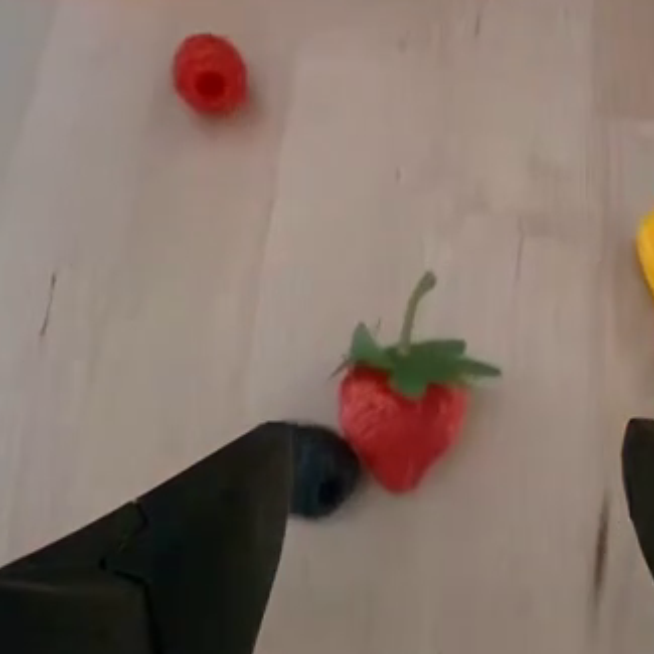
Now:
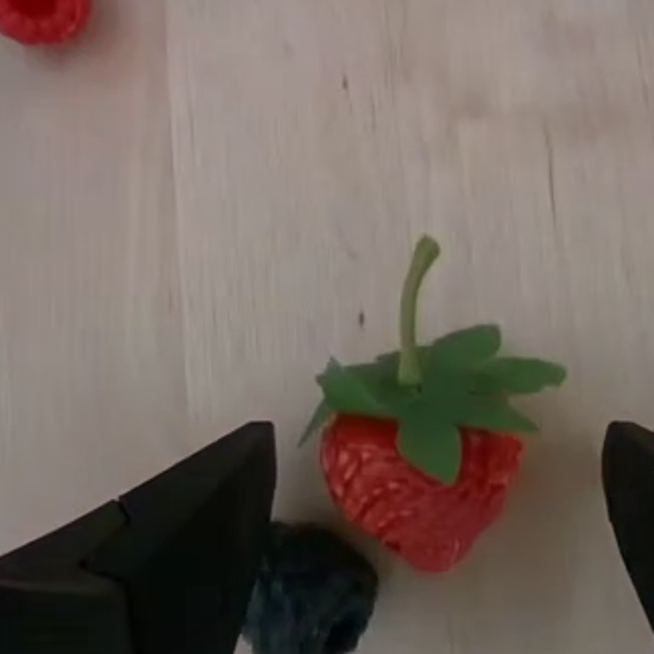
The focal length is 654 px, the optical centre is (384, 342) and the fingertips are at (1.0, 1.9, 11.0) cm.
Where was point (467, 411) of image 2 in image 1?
[436, 375]
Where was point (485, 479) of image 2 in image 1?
[437, 422]
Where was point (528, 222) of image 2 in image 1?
[498, 282]
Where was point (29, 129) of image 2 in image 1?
[182, 171]
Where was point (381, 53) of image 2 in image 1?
[425, 160]
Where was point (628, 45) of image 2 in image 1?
[581, 184]
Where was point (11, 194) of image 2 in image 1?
[158, 207]
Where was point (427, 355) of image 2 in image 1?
[415, 347]
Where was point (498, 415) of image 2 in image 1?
[454, 382]
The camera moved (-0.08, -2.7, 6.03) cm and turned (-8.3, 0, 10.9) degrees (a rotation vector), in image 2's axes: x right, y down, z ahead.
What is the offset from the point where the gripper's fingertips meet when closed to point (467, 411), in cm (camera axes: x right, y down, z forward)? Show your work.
In image 1: (436, 375)
Lens distortion: small
With the camera's turn undone = (436, 375) rotated by (8.3, 0, -10.9) degrees = (433, 270)
Shift in y = 270 - 411 = -141 px
Pixels from centre = 270 - 342 = -72 px
Depth = (focal length * move down - pixels from centre * move ahead) / shift = (654 * (-2.7) - (-72) * 6.03) / (-141) = (-1765.8 - (-434.16)) / (-141) = -1331.64 / (-141) = 9.4 cm
Right of the camera = (x - centre x) * depth / focal length = (467 - 384) * 9.4 / 654 = 1.2 cm
Down from the camera = (y - centre y) * depth / focal length = (411 - 342) * 9.4 / 654 = 1.0 cm
From the fingertips = (right, down, depth) - fingertips = (1.2, 1.0, 9.4) - (1.0, 1.9, 11.0) = (0.2, -0.9, -1.6) cm
If I closed now, would that point be between the fingertips? maybe
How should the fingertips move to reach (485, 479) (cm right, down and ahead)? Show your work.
In image 1: (437, 422)
Lens distortion: small
With the camera's turn undone = (437, 422) rotated by (8.3, 0, -10.9) degrees = (442, 316)
Shift in y = 316 - 479 = -163 px
Pixels from centre = 316 - 342 = -26 px
Depth = (focal length * move down - pixels from centre * move ahead) / shift = (654 * (-2.7) - (-26) * 6.03) / (-163) = (-1765.8 - (-156.78)) / (-163) = -1609.02 / (-163) = 9.9 cm
Right of the camera = (x - centre x) * depth / focal length = (485 - 384) * 9.9 / 654 = 1.5 cm
Down from the camera = (y - centre y) * depth / focal length = (479 - 342) * 9.9 / 654 = 2.1 cm
From the fingertips = (right, down, depth) - fingertips = (1.5, 2.1, 9.9) - (1.0, 1.9, 11.0) = (0.5, 0.2, -1.1) cm
If I closed now, would that point be between the fingertips? yes
